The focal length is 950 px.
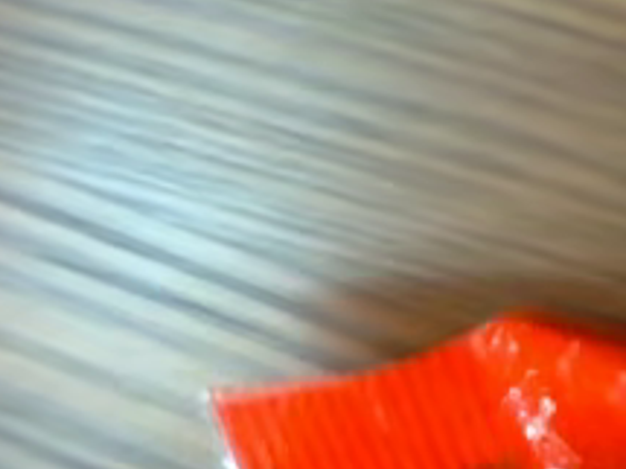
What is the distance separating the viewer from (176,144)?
0.319ft

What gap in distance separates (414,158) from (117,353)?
0.044 metres

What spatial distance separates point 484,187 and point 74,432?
0.062 metres

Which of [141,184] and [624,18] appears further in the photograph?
[141,184]

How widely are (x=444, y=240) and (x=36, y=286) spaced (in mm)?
48

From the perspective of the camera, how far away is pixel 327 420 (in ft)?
0.325

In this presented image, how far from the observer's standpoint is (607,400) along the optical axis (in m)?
0.083

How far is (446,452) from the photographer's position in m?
0.093

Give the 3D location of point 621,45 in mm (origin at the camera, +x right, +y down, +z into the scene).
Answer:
(26, -16, 77)

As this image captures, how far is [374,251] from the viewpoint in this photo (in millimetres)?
94

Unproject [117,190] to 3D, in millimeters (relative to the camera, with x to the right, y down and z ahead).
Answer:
(-19, -4, 102)

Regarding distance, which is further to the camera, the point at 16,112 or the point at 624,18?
the point at 16,112

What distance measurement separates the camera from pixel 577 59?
0.079 metres

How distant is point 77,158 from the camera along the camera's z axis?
0.102 metres

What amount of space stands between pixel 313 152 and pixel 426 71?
1.4 centimetres

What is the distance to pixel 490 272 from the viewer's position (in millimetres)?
91

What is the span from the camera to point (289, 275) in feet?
0.325

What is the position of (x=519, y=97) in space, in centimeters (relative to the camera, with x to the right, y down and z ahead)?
(1.8, -1.2, 8.2)

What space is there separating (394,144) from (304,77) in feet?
0.034

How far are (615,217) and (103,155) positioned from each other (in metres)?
0.052
